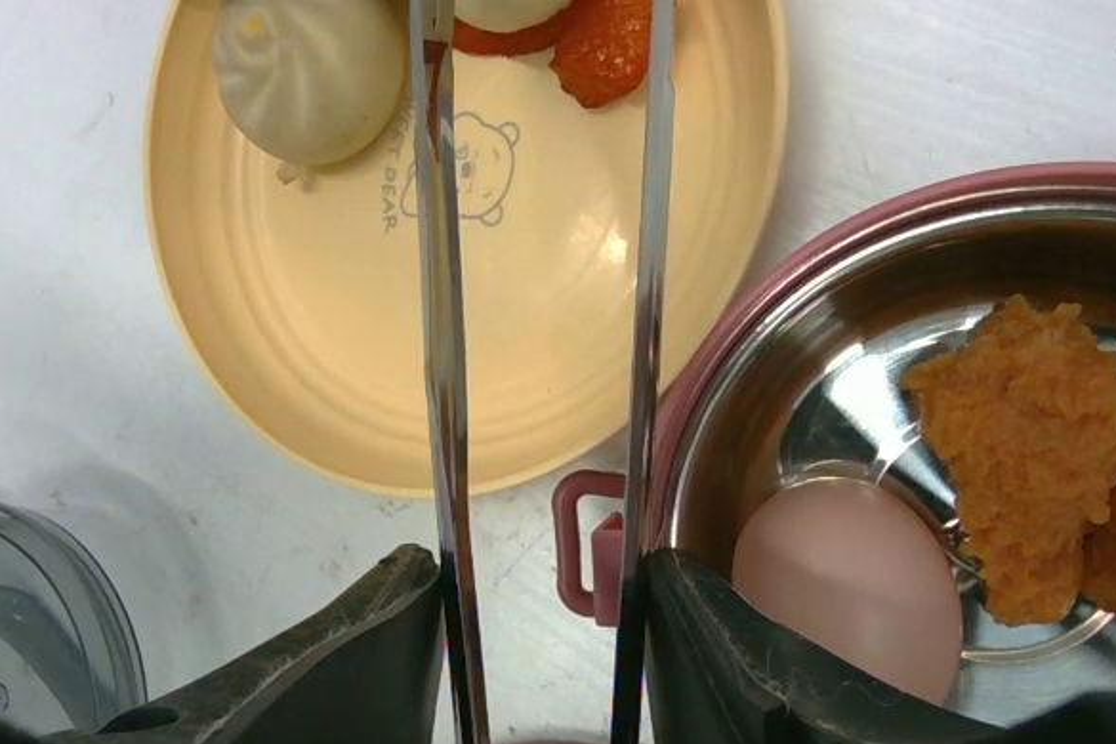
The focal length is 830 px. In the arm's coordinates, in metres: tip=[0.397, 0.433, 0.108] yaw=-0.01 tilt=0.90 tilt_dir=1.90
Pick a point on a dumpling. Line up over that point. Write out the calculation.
Dumpling: at (308, 52)
Going straight down, the gripper lands at: (670, 510)
Offset right in the picture ≈ -0.092 m
Offset up in the picture ≈ 0.125 m
Picture right, in the arm's axes = (cos(yaw), sin(yaw)) = (cos(-0.01), sin(-0.01)) = (1.000, -0.010)
Picture up, in the arm's axes = (-sin(yaw), cos(yaw)) = (0.010, 1.000)
Move = offset right × picture right + offset up × picture up = -0.092 × (1.000, -0.010) + 0.125 × (0.010, 1.000) = (-0.091, 0.126) m
Target = tip + move = (0.397, 0.433) + (-0.091, 0.126) = (0.306, 0.559) m
Length of the move = √((-0.091)² + 0.126²) = 0.155 m
Lined up before moving (within 0.02 m)? 0.155 ≥ 0.02, so no
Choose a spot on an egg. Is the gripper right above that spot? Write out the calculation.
Egg: at (840, 567)
Going straight down, the gripper lands at: (670, 510)
Offset right in the picture ≈ 0.048 m
Offset up in the picture ≈ -0.007 m
Picture right, in the arm's axes = (cos(yaw), sin(yaw)) = (cos(-0.01), sin(-0.01)) = (1.000, -0.010)
Picture up, in the arm's axes = (-sin(yaw), cos(yaw)) = (0.010, 1.000)
Move = offset right × picture right + offset up × picture up = 0.048 × (1.000, -0.010) + (-0.007) × (0.010, 1.000) = (0.048, -0.007) m
Target = tip + move = (0.397, 0.433) + (0.048, -0.007) = (0.445, 0.426) m
Length of the move = √(0.048² + (-0.007)²) = 0.049 m
Lined up (within 0.02 m)? 0.049 ≥ 0.02, so no
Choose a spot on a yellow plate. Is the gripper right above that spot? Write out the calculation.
Yellow plate: at (285, 256)
Going straight down, the gripper lands at: (670, 510)
Offset right in the picture ≈ -0.129 m
Offset up in the picture ≈ 0.079 m
Picture right, in the arm's axes = (cos(yaw), sin(yaw)) = (cos(-0.01), sin(-0.01)) = (1.000, -0.010)
Picture up, in the arm's axes = (-sin(yaw), cos(yaw)) = (0.010, 1.000)
Move = offset right × picture right + offset up × picture up = -0.129 × (1.000, -0.010) + 0.079 × (0.010, 1.000) = (-0.128, 0.080) m
Target = tip + move = (0.397, 0.433) + (-0.128, 0.080) = (0.269, 0.513) m
Length of the move = √((-0.128)² + 0.080²) = 0.151 m
Lined up (within 0.02 m)? 0.151 ≥ 0.02, so no
